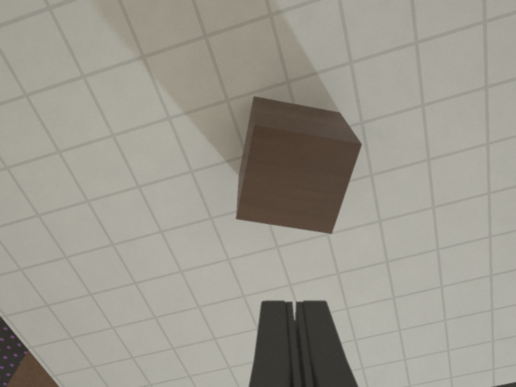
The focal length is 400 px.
Q1. Give me the in-plane correction for aiming the gripper at the block. Use millimeters. Format: JSON Count right and down as positive.
A1. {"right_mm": 6, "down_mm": -19}

Q2. State the lateral offset of the point at (200, 332) with respect to the gripper tips. Use millimeters. Format: JSON Count right as positive.
A2. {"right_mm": -52}

Q3. Along the direction of approach, how far does the block lie ahead of the tips (millimeters)? Format: JSON
A3. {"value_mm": 70}

Q4. Would a move to the left bring the gripper in line with the point at (448, 35)? Format: JSON
A4. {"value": false}

Q5. What's the horizontal offset of the point at (371, 288) from the tool tip in this view (millimeters)? Format: JSON Use signs: + is right.
A5. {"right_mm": 66}

Q6. Please tell me how far I should go up or down in the tool frame to center on the point at (200, 332). Use millimeters. Format: JSON Count down as positive.
A6. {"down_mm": 131}

Q7. Figure out if the end effector must move up or down in its own image frame to point at the point at (448, 35). Format: JSON
A7. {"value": "up"}

